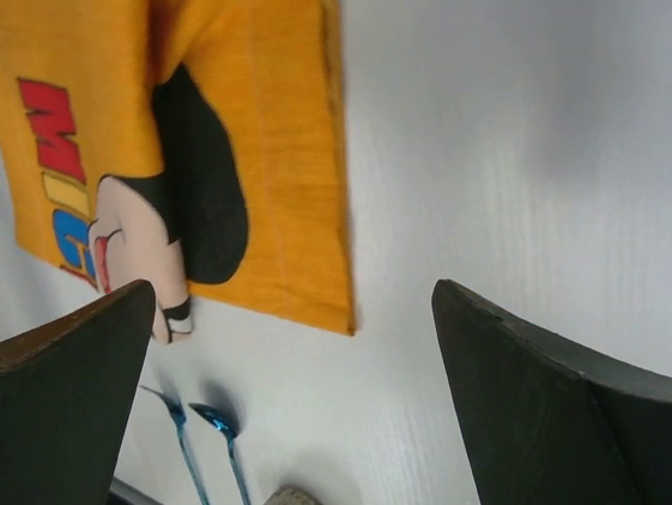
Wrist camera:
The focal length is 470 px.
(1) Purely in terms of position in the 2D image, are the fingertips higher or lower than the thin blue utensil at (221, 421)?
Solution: Higher
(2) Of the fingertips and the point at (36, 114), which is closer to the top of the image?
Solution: The point at (36, 114)
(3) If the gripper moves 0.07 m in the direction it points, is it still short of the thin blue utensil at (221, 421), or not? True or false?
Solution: False
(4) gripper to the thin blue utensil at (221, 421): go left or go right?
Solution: Left
